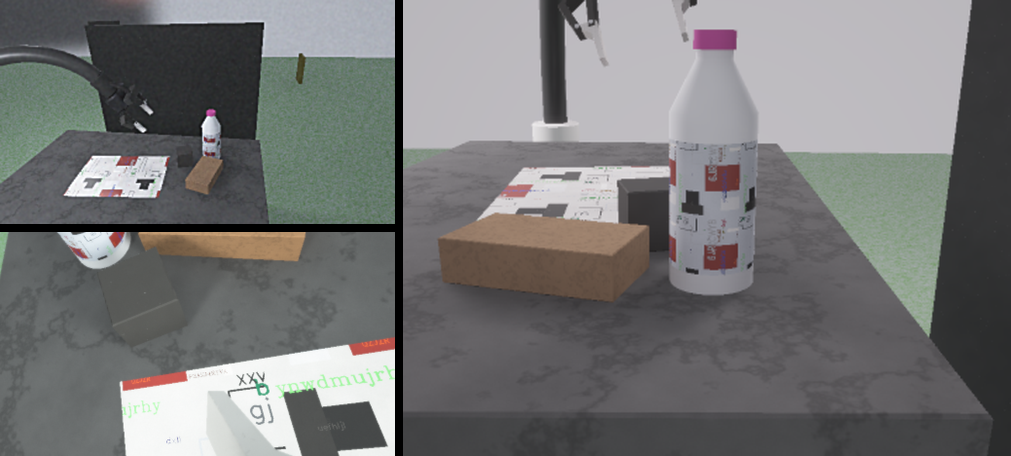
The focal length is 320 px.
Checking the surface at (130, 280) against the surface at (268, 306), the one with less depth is the surface at (130, 280).
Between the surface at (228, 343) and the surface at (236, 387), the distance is 0.036 m.
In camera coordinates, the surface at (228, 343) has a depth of 0.282 m.
